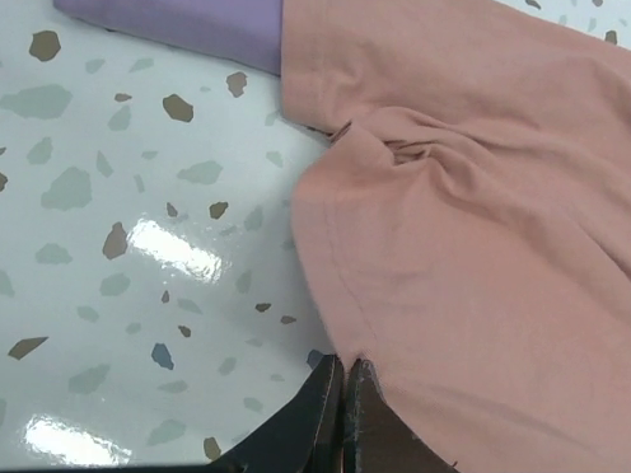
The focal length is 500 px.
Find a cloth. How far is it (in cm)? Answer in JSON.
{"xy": [227, 17], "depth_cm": 27.8}
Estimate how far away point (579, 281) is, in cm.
34.2
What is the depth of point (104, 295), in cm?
26.5
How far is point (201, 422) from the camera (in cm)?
27.2
